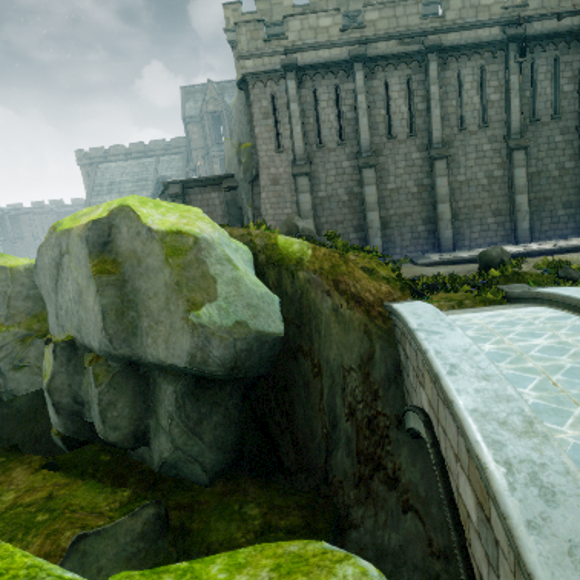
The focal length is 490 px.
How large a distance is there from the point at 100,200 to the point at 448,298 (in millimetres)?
67018

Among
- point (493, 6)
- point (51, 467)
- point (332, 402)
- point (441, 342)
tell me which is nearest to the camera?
point (441, 342)

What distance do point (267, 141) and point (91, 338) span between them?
1483 centimetres

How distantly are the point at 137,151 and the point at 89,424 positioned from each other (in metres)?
68.1

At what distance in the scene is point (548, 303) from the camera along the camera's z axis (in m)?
9.97

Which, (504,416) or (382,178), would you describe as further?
(382,178)

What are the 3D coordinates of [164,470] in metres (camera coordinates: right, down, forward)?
(-2.91, 4.28, 11.54)

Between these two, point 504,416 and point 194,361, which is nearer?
point 504,416

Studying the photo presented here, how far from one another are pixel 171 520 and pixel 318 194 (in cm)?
1601

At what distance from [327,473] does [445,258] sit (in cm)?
1082

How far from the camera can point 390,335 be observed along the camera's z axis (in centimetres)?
1208

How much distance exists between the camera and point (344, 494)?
11252 millimetres

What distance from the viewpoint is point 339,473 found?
11.6m

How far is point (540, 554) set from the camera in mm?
3077

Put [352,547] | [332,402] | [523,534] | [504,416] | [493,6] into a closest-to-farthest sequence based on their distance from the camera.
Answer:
1. [523,534]
2. [504,416]
3. [352,547]
4. [332,402]
5. [493,6]

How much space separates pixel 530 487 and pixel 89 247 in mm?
9930

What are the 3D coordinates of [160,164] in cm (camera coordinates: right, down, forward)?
(-1824, -1766, 7324)

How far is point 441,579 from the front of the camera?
9871mm

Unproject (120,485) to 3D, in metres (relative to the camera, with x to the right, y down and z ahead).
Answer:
(-4.19, 4.91, 12.25)

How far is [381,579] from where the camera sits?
2.87 m

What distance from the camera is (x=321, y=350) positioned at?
12.1 metres

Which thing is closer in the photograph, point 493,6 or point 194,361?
point 194,361

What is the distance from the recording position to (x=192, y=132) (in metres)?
71.2
